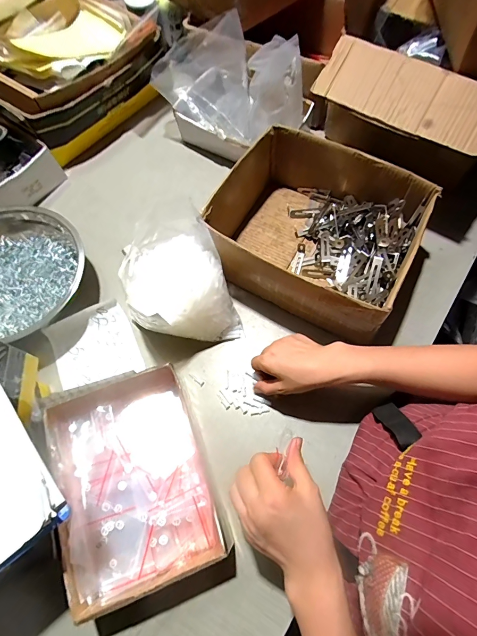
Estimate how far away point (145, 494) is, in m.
0.405
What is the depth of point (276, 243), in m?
0.503
